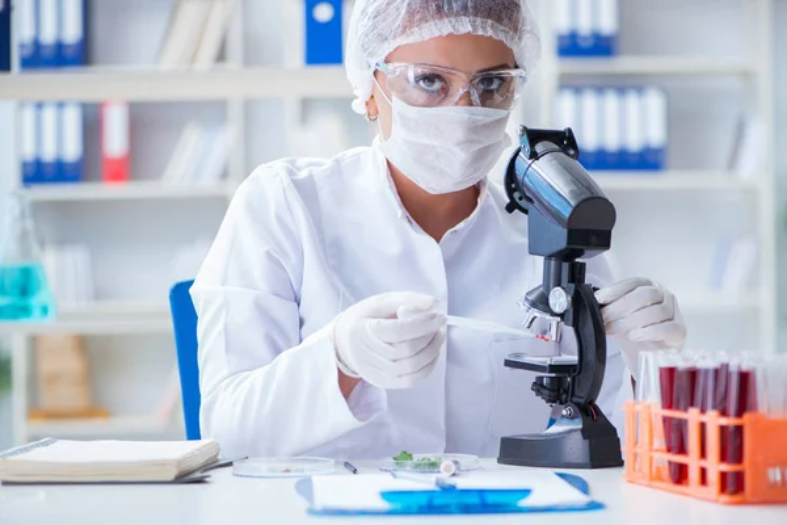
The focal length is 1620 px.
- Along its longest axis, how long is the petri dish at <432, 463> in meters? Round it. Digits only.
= 0.1
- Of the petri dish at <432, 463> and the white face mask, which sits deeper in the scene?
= white face mask
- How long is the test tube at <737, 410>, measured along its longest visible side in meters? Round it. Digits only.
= 0.1
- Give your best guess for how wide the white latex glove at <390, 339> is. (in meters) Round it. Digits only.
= 0.1
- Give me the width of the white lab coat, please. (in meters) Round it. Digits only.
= 0.5
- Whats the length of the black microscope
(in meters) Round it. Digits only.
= 0.3
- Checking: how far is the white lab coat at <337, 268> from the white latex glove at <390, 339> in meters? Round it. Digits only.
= 0.3
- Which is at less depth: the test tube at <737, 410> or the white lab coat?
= test tube
